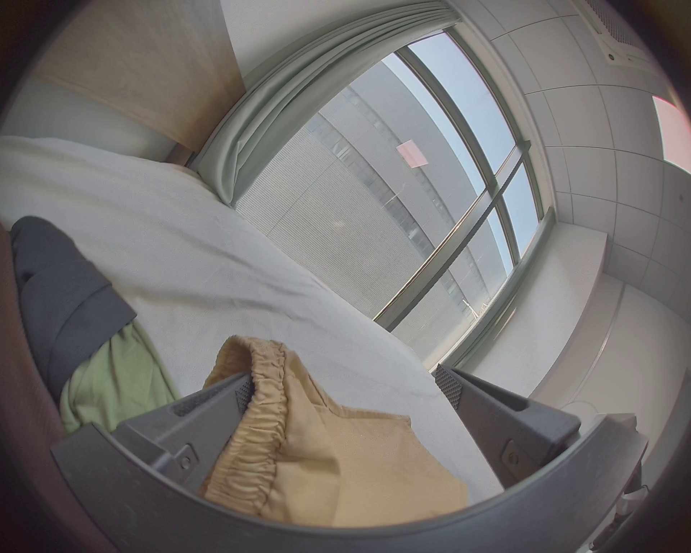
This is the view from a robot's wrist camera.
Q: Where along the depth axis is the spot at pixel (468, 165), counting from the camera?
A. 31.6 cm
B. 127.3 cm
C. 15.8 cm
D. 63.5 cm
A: B
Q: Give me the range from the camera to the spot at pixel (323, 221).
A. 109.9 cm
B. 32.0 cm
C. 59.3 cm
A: A
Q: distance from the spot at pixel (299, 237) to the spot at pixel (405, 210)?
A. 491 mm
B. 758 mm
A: B
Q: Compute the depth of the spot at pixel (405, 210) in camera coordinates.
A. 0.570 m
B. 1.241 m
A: B
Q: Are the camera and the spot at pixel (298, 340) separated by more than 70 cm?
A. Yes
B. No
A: B
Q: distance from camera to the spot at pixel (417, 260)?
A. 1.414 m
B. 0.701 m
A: A
